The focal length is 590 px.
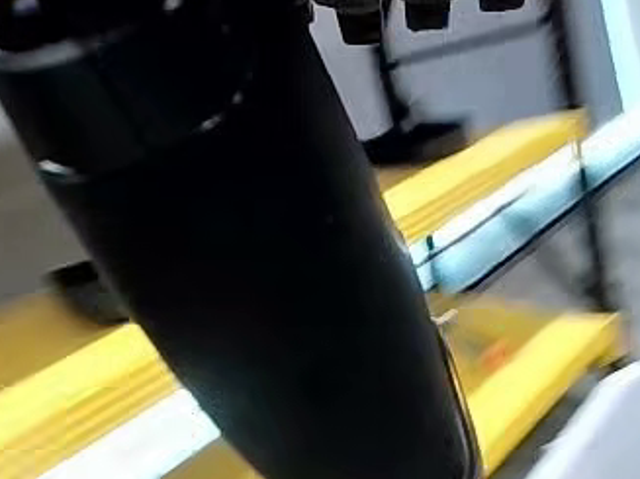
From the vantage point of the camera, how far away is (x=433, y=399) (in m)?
0.090

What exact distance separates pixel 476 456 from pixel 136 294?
6.9 cm

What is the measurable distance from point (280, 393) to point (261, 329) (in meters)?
0.011

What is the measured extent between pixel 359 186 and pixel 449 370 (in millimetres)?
39

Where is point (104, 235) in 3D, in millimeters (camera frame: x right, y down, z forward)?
(-23, -1, 67)

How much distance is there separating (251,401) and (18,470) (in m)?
0.443

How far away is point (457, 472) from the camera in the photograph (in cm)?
10.0

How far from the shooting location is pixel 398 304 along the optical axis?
80 mm

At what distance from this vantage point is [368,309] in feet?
0.251

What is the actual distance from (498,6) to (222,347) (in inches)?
3.77

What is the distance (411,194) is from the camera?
70.6cm

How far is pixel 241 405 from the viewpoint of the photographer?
0.082 metres

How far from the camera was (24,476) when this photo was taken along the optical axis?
0.456 metres

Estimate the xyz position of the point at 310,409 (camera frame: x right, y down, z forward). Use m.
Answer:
(-0.001, 0.023, 0.082)

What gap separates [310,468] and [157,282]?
0.128ft

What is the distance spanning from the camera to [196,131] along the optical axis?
0.059 metres

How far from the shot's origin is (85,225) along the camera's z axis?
6.7 cm

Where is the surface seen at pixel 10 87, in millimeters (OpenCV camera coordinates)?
(-29, -15, 59)
